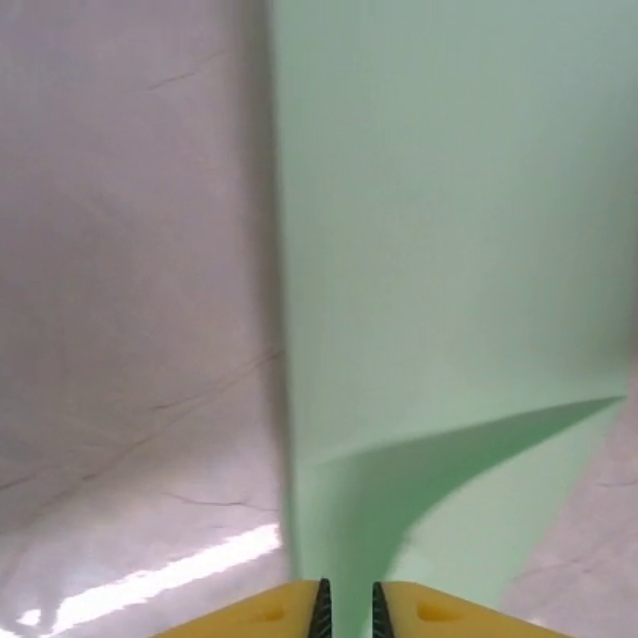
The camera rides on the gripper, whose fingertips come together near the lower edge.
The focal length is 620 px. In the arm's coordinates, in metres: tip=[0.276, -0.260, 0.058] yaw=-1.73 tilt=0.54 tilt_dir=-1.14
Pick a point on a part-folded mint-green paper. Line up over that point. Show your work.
Part-folded mint-green paper: pixel (465, 140)
Spot straight below the gripper: (260, 518)
Offset right in the picture: about 0.048 m
Offset up in the picture: about 0.079 m
Picture right, in the arm's axes = (cos(yaw), sin(yaw)) = (cos(-1.73), sin(-1.73)) = (-0.159, -0.987)
Picture up, in the arm's axes = (-sin(yaw), cos(yaw)) = (0.987, -0.159)
Move = offset right * picture right + offset up * picture up = 0.048 * (-0.159, -0.987) + 0.079 * (0.987, -0.159) = (0.070, -0.060) m
Goal = tip + move = (0.276, -0.260) + (0.070, -0.060) = (0.346, -0.320) m
Length of the move = sqrt(0.070^2 + (-0.060)^2) = 0.092 m
Lined up to begin with (within 0.02 m)? 0.092 >= 0.02, so no
